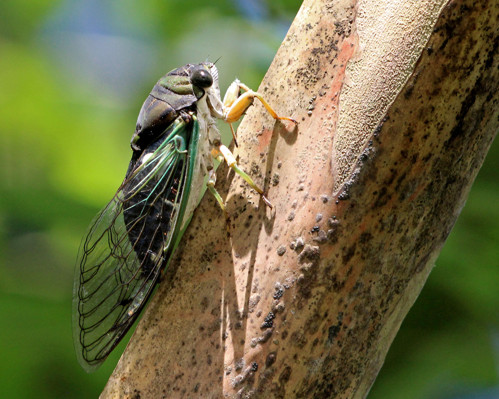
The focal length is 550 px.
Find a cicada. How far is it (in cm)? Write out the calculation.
Location: (152, 203)
Opposite edges: (80, 363), (217, 71)
Size in pixels = sqrt((217 - 80)**2 + (363 - 71)**2) = 323 px
Actual size ~ 5.0 cm
Depth = focal length * actual size / size in pixels = 550 * 5.0 / 323 = 8.5 cm
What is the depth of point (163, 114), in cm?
8.9
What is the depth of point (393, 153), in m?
0.06
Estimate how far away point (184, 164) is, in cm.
8.5
